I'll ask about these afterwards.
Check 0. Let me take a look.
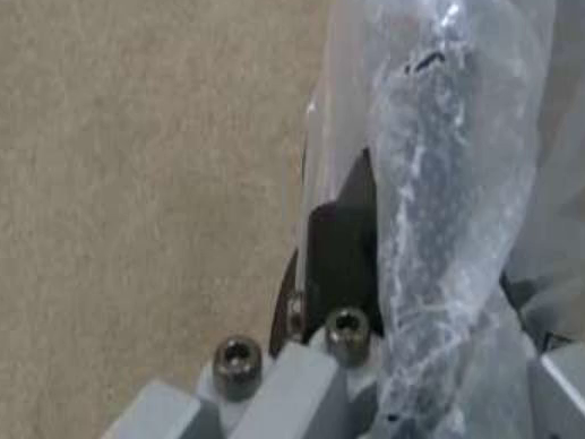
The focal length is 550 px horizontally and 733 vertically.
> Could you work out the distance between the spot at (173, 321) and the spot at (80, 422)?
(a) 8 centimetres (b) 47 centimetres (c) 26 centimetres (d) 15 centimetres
a
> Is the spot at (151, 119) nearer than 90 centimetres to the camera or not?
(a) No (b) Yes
b
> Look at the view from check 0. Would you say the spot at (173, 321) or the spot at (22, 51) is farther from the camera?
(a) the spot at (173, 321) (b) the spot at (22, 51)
b
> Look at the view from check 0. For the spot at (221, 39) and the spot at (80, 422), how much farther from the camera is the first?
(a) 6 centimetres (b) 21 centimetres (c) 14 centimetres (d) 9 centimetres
c
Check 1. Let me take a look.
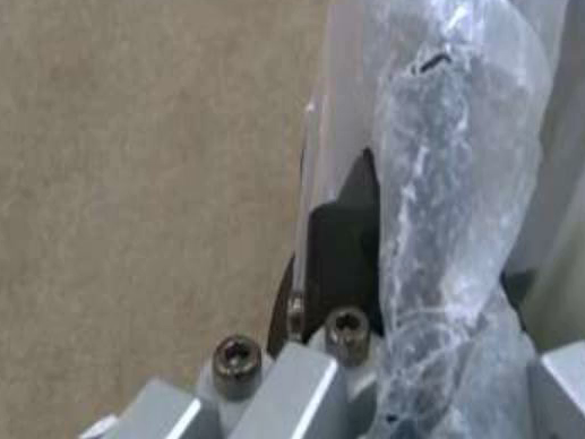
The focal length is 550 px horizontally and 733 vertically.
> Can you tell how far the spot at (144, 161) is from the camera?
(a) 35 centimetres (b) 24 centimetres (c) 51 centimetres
c
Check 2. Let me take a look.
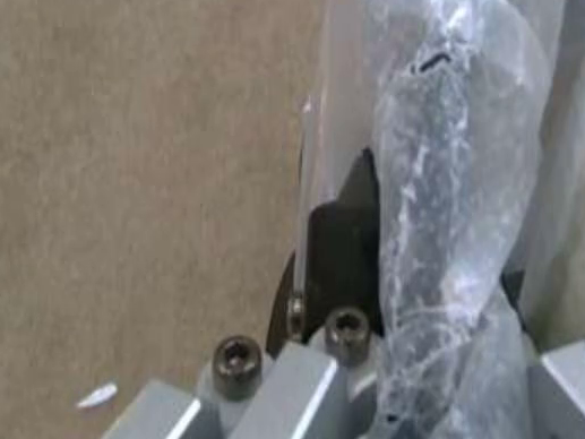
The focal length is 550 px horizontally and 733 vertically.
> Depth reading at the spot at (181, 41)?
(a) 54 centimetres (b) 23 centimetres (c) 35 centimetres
a
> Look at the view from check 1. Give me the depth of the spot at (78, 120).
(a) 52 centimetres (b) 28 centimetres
a
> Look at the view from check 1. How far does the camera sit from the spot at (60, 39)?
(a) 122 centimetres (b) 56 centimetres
b
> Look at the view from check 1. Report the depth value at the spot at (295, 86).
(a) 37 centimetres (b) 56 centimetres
b
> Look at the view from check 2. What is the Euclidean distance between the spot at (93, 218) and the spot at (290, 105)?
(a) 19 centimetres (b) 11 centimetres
a
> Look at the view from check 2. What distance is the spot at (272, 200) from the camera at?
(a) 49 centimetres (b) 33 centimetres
a
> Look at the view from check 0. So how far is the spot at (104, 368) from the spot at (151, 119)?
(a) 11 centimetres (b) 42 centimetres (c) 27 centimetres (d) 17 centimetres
d
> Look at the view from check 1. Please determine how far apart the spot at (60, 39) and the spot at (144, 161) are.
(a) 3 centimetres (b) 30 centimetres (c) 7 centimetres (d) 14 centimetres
d
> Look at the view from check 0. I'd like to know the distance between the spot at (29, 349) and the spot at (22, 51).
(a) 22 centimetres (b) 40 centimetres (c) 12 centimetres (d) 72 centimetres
a
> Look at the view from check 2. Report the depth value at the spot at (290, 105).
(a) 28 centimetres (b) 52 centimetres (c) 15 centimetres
b
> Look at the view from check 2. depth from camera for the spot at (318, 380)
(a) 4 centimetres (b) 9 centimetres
b
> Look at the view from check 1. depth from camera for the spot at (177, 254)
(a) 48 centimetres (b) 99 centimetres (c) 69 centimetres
a
